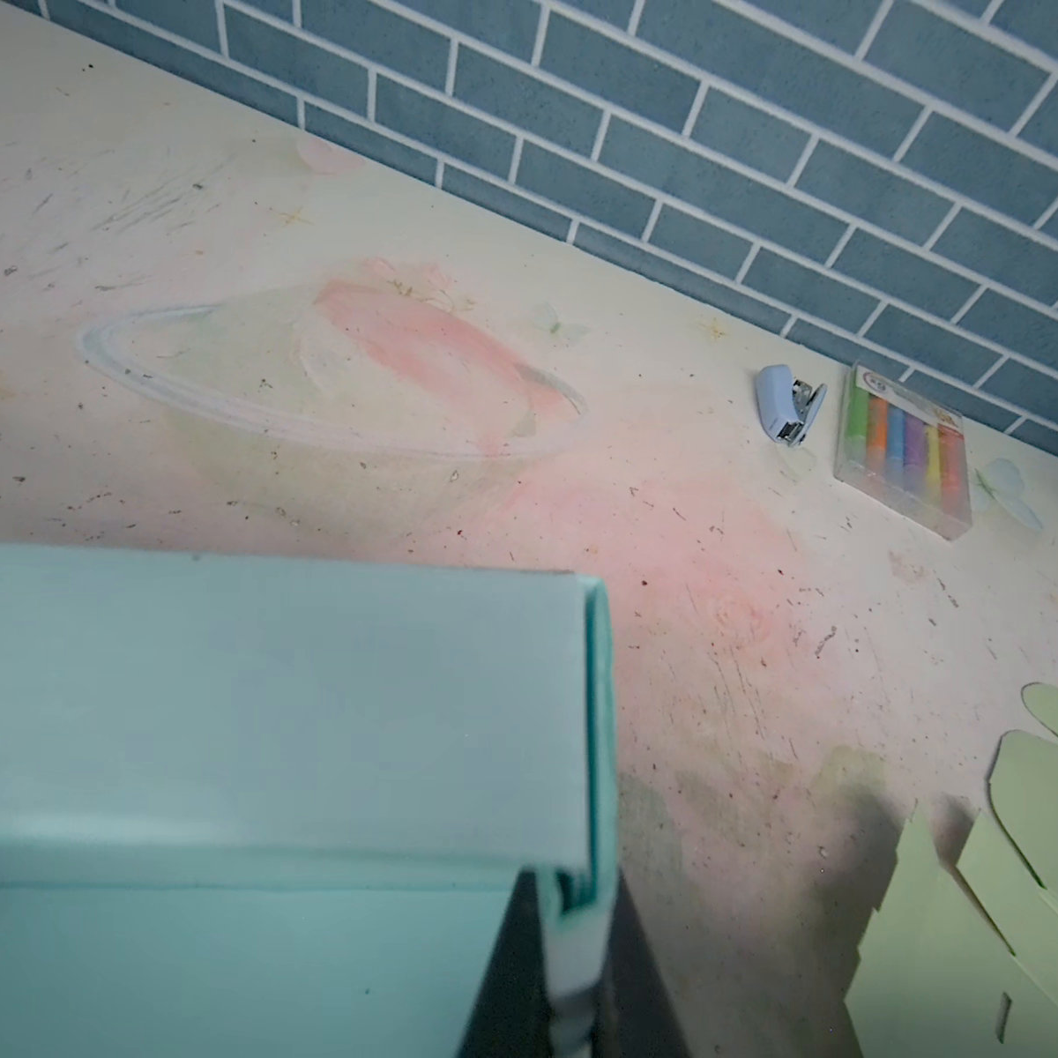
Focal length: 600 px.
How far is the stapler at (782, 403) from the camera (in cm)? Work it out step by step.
Actual span ≈ 4.6 cm
Edge pixels: (756, 390), (813, 420)
Span in pixels = √((813 - 756)² + (420 - 390)²) = 64 px
Depth = focal length × actual span / span in pixels = 600 × 4.6 / 64 = 43.1 cm
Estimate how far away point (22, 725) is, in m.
0.077
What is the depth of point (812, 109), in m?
0.447
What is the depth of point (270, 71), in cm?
50.3
